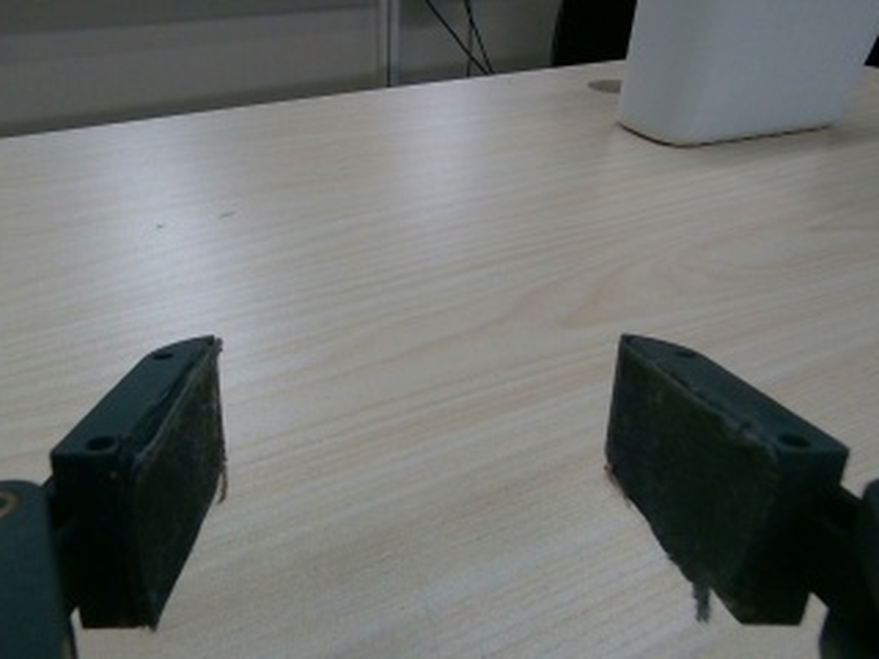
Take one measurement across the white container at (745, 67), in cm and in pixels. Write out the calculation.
Real size: about 14.5 cm
Edges: (627, 72), (858, 72)
Size in the image = 858 - 627 = 231 px
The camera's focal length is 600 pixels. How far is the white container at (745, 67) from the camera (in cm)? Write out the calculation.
Depth = focal length * real size / size in the image = 600 * 14.5 / 231 = 37.7 cm
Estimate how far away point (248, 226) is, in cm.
30.8
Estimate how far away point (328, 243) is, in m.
0.291
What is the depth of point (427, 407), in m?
0.194
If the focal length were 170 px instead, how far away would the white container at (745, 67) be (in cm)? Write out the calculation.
Depth = focal length * real size / size in the image = 170 * 14.5 / 231 = 10.7 cm
